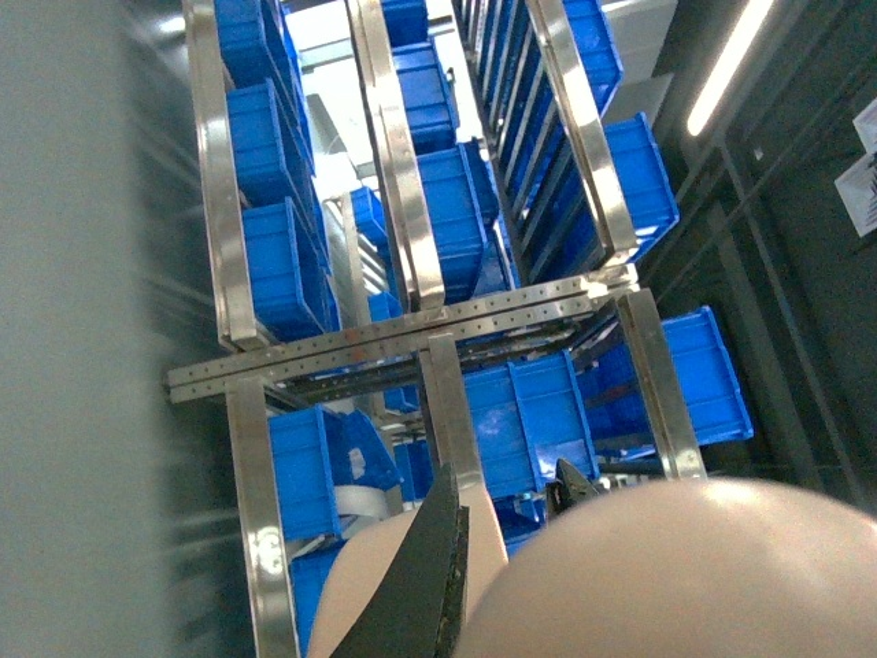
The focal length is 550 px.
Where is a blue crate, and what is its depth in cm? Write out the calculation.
Position in the image: (430, 110)
Endpoints: (405, 102), (450, 91)
Span in the image = sqrt((450 - 405)^2 + (102 - 91)^2) = 46 px
Real span ≈ 14.9 cm
Distance = focal length * real span / span in the image = 550 * 14.9 / 46 = 178.2 cm
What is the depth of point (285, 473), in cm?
149.8
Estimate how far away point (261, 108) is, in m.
1.782
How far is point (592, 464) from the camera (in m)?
1.421
